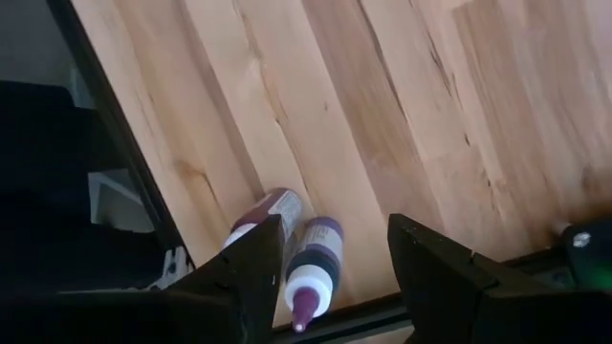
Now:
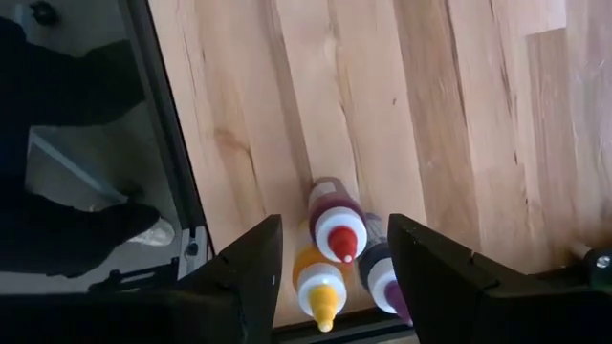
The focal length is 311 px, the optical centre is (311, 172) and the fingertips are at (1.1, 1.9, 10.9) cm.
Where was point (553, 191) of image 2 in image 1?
[518, 167]
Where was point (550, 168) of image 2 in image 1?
[509, 143]
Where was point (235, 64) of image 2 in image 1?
[178, 102]
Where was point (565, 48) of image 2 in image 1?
[499, 11]
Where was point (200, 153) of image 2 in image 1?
[166, 185]
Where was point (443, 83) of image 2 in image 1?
[371, 79]
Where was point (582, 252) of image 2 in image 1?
[561, 230]
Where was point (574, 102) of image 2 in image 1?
[522, 67]
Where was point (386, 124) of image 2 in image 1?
[323, 130]
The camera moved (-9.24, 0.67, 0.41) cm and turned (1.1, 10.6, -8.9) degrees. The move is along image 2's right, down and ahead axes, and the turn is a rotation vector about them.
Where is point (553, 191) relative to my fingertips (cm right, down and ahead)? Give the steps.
In image 1: (518, 167)
Lens distortion: small
Corrected for the turn = (518, 167) rotated by (-1.1, -10.6, 8.9) degrees = (442, 198)
Disparity in x = 442 - 553 = -111 px
Pixels from centre = 442 - 311 = 131 px
Depth = (focal length * move right - pixels from centre * move ahead) / disparity = (311 * (-9.24) - 131 * 0.41) / (-111) = (-2873.64 - 53.71) / (-111) = -2927.35 / (-111) = 26.4 cm
Right of the camera ~ 20.8 cm
Down from the camera ~ 1.6 cm
From the fingertips = (right, down, depth) - fingertips = (20.8, 1.6, 26.4) - (1.1, 1.9, 10.9) = (19.7, -0.3, 15.5) cm
Between the fingers? no
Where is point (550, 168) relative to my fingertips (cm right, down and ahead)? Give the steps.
In image 1: (509, 143)
Lens distortion: small
Corrected for the turn = (509, 143) rotated by (-1.1, -10.6, 8.9) degrees = (437, 175)
Disparity in x = 437 - 550 = -113 px
Pixels from centre = 437 - 311 = 126 px
Depth = (focal length * move right - pixels from centre * move ahead) / disparity = (311 * (-9.24) - 126 * 0.41) / (-113) = (-2873.64 - 51.66) / (-113) = -2925.3 / (-113) = 25.9 cm
Right of the camera ~ 20.2 cm
Down from the camera ~ -0.4 cm
From the fingertips = (right, down, depth) - fingertips = (20.2, -0.4, 25.9) - (1.1, 1.9, 10.9) = (19.1, -2.3, 15.0) cm
Between the fingers? no
